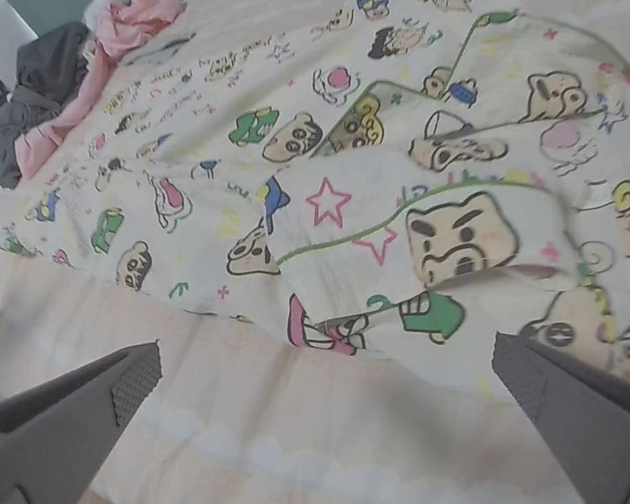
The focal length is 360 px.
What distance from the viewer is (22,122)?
0.543 m

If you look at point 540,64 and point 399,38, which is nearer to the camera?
point 540,64

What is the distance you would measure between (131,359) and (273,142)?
0.212m

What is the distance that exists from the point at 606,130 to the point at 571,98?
29 mm

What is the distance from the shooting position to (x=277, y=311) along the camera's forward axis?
18.0cm

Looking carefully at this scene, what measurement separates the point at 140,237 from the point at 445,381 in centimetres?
23.8

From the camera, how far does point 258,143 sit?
28.8cm

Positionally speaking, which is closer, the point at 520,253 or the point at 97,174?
the point at 520,253

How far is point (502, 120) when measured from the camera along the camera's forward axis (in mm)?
196

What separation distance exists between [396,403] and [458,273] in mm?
70

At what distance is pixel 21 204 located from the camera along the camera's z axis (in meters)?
0.457

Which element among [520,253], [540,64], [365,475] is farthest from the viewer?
[540,64]

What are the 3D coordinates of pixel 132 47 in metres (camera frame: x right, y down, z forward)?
(-0.359, -0.376, 0.562)

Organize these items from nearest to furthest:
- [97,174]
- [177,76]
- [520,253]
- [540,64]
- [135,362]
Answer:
[135,362], [520,253], [540,64], [97,174], [177,76]

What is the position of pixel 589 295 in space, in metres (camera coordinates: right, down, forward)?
(0.102, 0.021, 0.115)

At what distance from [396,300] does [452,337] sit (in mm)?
28

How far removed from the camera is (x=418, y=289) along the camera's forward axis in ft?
0.496

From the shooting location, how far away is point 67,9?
158.0cm

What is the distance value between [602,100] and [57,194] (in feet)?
1.572

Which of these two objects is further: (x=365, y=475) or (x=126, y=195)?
(x=126, y=195)

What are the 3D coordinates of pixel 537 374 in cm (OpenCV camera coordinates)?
(5.2, 3.2, 7.7)

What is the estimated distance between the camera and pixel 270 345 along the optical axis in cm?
19.7

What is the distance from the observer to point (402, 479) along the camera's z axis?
0.144m
